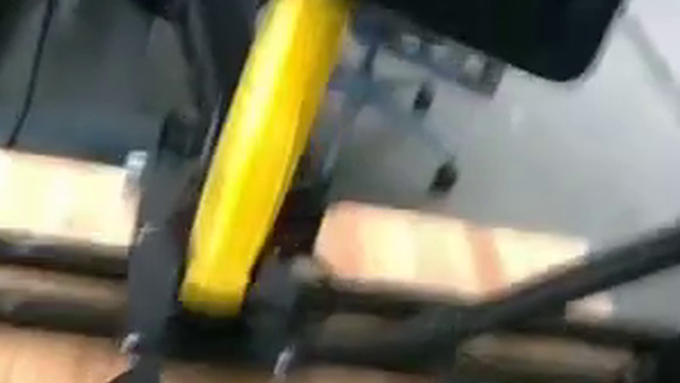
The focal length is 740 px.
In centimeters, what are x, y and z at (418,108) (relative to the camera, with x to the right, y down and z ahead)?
(21.1, -22.6, 215.1)

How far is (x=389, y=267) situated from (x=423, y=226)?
71mm

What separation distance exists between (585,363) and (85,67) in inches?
52.63

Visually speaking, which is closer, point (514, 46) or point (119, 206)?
point (514, 46)

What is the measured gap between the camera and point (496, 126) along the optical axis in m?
2.193

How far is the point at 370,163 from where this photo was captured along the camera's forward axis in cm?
190.1

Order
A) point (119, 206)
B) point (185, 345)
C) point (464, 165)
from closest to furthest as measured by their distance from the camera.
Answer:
point (185, 345)
point (119, 206)
point (464, 165)

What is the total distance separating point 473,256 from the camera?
67.6 centimetres

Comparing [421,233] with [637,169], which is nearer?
[421,233]

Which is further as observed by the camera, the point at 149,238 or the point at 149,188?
the point at 149,188

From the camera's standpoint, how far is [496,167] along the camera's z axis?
2056mm

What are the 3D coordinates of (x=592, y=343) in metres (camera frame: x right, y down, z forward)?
(0.203, 0.125, 0.620)

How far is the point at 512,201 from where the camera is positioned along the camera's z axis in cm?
196.5

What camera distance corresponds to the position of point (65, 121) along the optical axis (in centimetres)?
145.9

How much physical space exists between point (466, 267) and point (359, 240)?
9.8cm

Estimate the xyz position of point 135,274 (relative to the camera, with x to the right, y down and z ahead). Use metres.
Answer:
(-0.145, 0.059, 0.510)

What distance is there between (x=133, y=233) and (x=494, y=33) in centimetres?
47.4

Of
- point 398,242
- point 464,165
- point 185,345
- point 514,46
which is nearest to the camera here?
point 514,46

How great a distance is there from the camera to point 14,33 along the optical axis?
1.664m

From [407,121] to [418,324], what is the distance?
1.559 meters

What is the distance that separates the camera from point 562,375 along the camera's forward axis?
0.583 meters

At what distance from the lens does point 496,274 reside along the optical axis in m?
0.666
